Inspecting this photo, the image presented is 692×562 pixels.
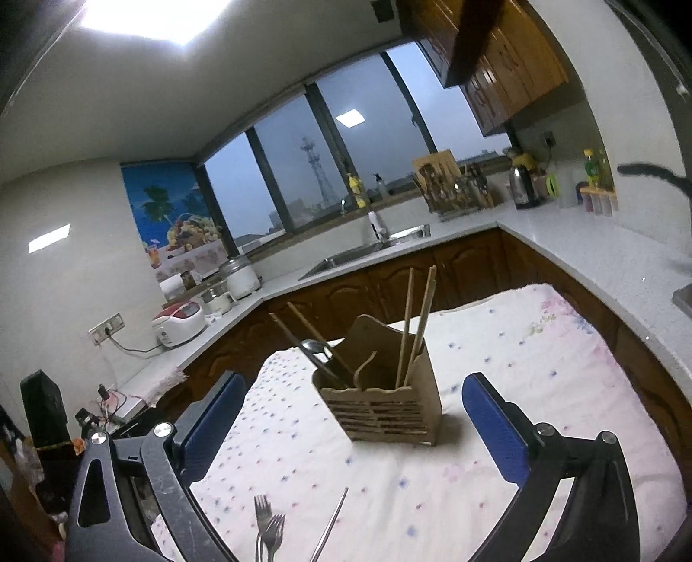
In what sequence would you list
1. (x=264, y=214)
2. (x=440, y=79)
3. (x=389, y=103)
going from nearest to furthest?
(x=440, y=79) → (x=389, y=103) → (x=264, y=214)

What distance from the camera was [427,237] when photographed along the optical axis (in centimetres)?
130.7

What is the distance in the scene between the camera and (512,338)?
0.426 m

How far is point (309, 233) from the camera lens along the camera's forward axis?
6.520ft

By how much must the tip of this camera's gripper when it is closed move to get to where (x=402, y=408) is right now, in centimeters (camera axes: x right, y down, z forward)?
(6.2, 10.1, 17.1)

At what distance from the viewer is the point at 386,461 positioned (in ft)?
1.037

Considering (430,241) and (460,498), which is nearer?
(460,498)

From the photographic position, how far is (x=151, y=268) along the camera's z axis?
142.7cm

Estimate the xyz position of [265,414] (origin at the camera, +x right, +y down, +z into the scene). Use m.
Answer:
(-0.185, 0.262, 0.524)

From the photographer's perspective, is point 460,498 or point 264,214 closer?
point 460,498

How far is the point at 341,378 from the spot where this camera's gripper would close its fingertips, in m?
0.256

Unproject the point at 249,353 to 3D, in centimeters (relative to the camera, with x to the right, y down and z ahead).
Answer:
(-56.8, 32.7, 141.2)

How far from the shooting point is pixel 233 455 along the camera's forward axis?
16.62 inches

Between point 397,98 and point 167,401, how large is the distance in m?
2.386

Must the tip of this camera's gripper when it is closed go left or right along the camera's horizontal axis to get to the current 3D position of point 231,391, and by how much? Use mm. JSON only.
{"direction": "left", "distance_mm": 48}

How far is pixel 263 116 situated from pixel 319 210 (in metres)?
1.006

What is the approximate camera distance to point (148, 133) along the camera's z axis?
1228 mm

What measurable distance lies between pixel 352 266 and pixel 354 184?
2.408 ft

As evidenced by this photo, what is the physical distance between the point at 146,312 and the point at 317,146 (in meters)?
1.747

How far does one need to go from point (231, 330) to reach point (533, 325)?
1367 mm

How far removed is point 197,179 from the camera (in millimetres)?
2079

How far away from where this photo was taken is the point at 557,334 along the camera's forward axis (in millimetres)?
365

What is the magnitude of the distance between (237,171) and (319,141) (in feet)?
2.671

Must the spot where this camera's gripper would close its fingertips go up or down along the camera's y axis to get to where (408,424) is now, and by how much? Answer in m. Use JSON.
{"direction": "down", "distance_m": 0.130}

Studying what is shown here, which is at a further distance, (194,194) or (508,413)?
(194,194)

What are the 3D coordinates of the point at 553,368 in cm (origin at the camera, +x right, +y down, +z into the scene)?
(31.5, 11.2, 31.3)

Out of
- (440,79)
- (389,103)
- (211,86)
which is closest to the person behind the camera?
(211,86)
